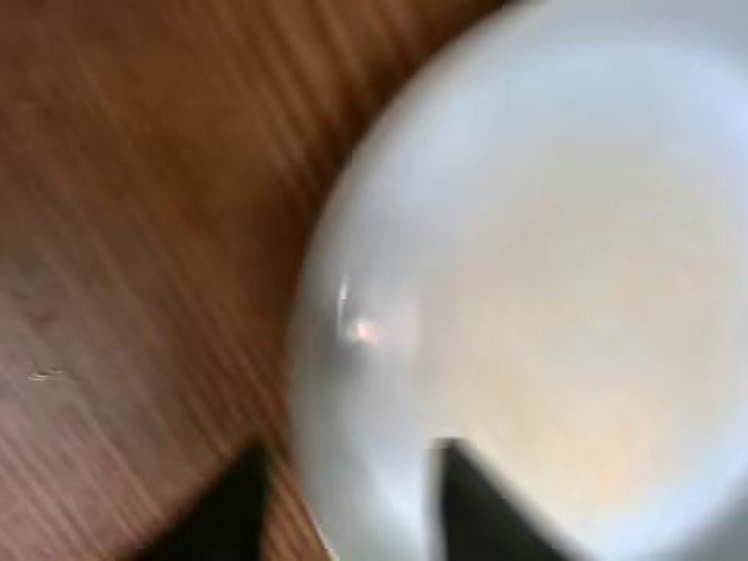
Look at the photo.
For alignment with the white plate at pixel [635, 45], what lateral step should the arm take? I'd say 6.9 centimeters right.
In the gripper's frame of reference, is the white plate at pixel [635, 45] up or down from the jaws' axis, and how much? Move 7.0 centimeters up.
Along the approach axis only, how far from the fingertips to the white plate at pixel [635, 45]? Estimated 6.4 centimeters.
